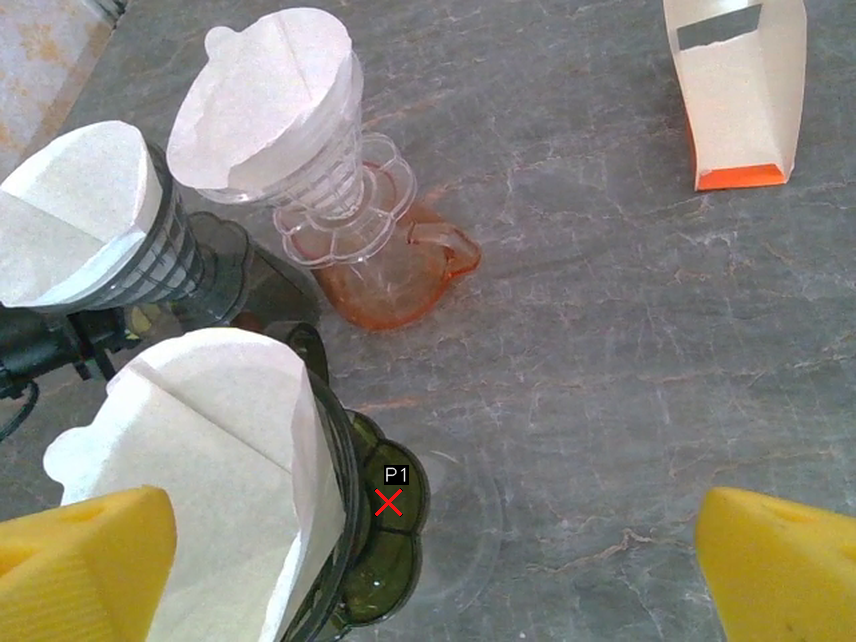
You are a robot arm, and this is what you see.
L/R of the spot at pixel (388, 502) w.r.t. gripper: left
